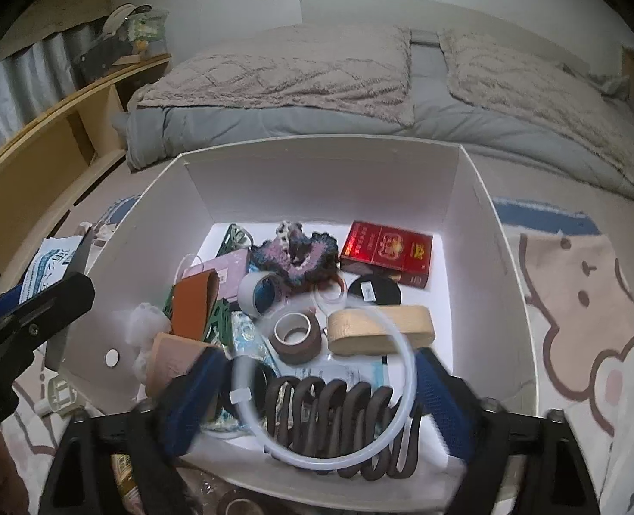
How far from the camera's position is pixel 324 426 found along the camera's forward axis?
130 millimetres

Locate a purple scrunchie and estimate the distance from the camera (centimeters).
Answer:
[296, 254], 25.1 centimeters

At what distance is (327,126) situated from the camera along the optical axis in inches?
20.21

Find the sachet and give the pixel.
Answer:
(54, 262)

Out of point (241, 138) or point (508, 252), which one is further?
point (241, 138)

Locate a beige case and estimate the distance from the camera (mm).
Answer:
[382, 331], 183 mm

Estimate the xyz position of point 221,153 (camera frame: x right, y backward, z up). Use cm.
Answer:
(-10.5, -26.5, 11.7)

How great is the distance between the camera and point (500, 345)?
0.392 feet

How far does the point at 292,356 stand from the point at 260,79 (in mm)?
597

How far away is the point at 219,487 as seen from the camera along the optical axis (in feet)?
0.411

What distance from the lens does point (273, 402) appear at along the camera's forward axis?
5.48 inches

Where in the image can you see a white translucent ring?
(326,465)

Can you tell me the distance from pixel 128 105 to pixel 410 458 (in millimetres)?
995

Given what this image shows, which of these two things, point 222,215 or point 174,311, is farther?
point 222,215

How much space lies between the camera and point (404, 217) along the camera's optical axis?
282 millimetres

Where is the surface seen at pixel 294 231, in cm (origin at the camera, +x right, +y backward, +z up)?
(-2.3, -26.4, 2.7)

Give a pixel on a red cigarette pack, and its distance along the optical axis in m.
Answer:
(386, 249), 0.256 m

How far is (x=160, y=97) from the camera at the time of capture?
50.2cm

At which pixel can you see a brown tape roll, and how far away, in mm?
(296, 331), 202 mm

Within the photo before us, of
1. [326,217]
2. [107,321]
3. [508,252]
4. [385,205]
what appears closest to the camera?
[508,252]

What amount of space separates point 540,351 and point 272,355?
26.1cm

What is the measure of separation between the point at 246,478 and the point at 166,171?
291 millimetres

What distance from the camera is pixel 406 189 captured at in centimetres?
25.7
